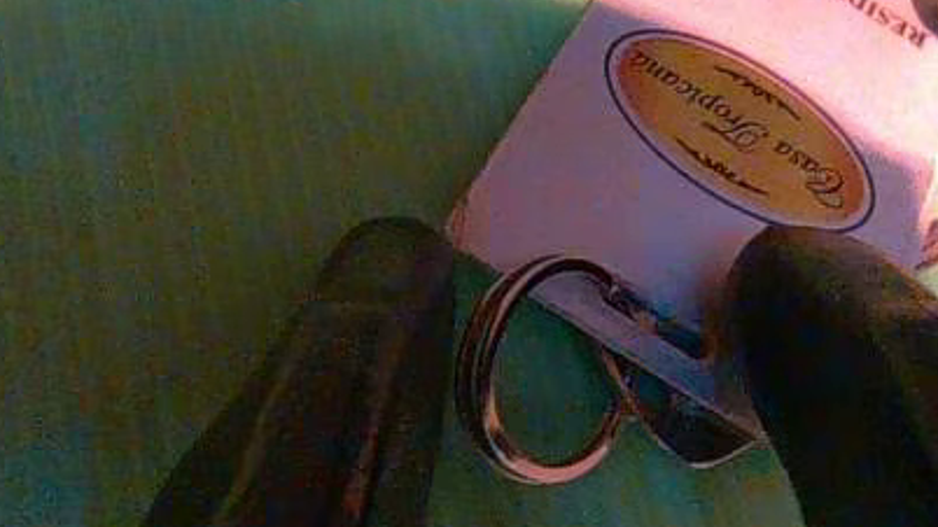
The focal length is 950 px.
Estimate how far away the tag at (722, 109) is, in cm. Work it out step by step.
Actual size ≈ 5.2 cm
Opposite edges: (584, 19), (922, 240)
Apparent size = √((922 - 584)² + (240 - 19)²) = 404 px
Depth = focal length × actual size / apparent size = 950 × 5.2 / 404 = 12.2 cm
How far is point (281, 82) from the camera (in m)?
0.115
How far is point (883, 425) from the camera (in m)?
0.071
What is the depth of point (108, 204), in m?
0.104
